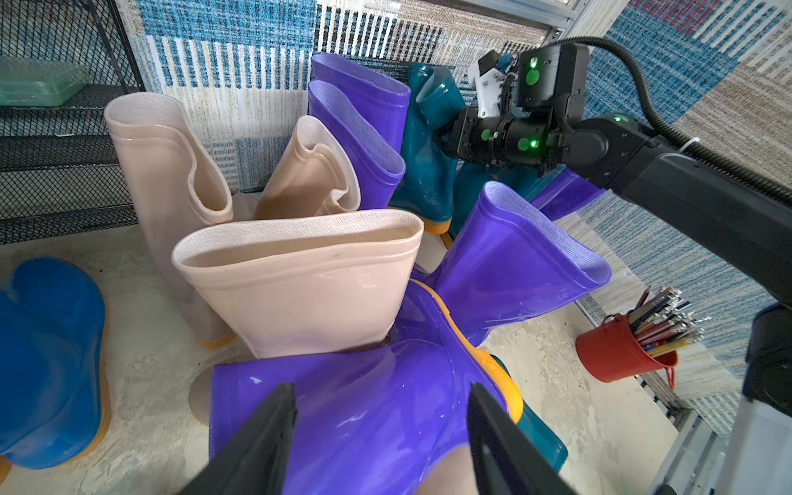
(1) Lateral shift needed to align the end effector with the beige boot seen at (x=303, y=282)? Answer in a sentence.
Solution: The side-to-side move that centers the gripper on the beige boot seen at (x=303, y=282) is 5.6cm left.
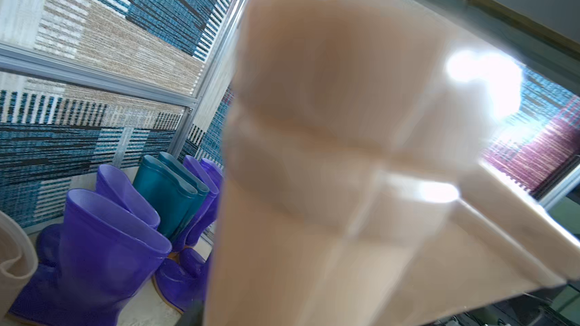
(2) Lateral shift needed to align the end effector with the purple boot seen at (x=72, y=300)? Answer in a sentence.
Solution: The side-to-side move that centers the gripper on the purple boot seen at (x=72, y=300) is 31.6cm left.
